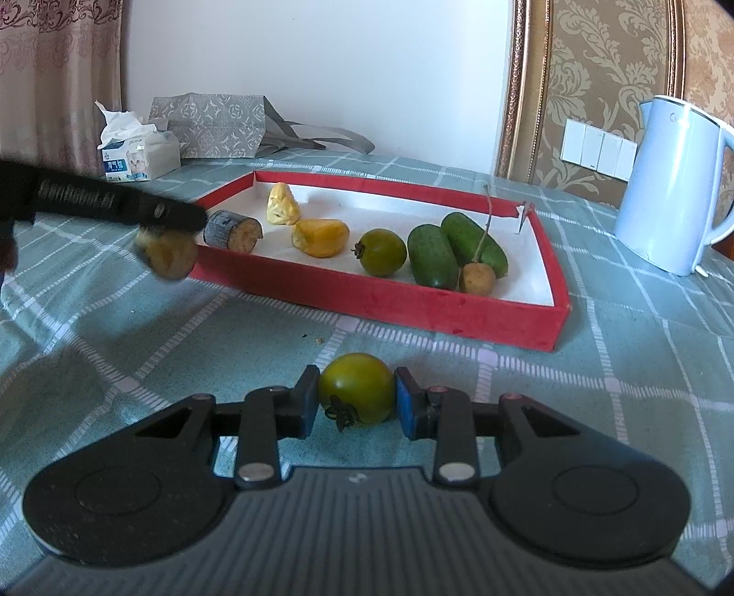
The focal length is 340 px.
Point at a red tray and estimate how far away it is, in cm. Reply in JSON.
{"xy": [523, 317], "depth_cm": 18.2}
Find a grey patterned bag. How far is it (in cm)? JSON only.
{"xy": [212, 125], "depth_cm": 54.6}
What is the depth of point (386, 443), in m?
0.14
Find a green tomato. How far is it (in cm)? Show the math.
Pixel: (358, 383)
Opposite edges: (349, 353), (364, 424)
Size in pixels = sqrt((364 - 349)^2 + (424 - 353)^2) = 73 px
Physical size ≈ 2.9 cm
Depth = focal length * physical size / size in pixels = 340 * 2.9 / 73 = 13.5 cm
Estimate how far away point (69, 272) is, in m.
0.25
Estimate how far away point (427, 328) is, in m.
0.21
